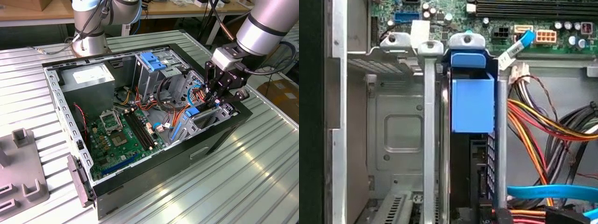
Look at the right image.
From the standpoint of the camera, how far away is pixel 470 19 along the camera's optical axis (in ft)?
0.967

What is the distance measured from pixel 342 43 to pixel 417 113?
0.171 m

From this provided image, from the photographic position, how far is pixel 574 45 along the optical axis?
29.8cm

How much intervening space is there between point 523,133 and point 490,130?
9.2 cm

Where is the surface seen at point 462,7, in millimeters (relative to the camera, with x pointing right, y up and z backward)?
(13, 97, -294)

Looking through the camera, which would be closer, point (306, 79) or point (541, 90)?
point (306, 79)

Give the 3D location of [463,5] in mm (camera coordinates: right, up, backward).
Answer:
(14, 98, -294)

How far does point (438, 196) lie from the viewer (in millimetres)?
166

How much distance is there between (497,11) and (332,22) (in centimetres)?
18.1

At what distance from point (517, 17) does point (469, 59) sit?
0.533 ft

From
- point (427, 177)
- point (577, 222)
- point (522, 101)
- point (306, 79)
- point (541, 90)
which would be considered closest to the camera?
point (577, 222)

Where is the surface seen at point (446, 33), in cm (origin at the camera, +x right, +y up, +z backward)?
(-0.2, 7.3, -29.6)

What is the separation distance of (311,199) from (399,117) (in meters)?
0.174

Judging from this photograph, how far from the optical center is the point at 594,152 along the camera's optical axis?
1.052 feet

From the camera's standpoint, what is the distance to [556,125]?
0.240 meters

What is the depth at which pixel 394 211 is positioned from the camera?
0.852 ft

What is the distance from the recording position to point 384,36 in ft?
0.958

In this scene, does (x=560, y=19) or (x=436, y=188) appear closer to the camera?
(x=436, y=188)

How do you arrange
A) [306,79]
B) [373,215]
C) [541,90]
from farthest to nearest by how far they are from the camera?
[541,90]
[373,215]
[306,79]

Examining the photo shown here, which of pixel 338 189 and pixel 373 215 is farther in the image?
pixel 373 215

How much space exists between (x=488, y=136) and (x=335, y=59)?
82 mm

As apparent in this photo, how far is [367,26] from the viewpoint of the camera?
297 mm

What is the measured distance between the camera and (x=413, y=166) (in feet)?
1.034
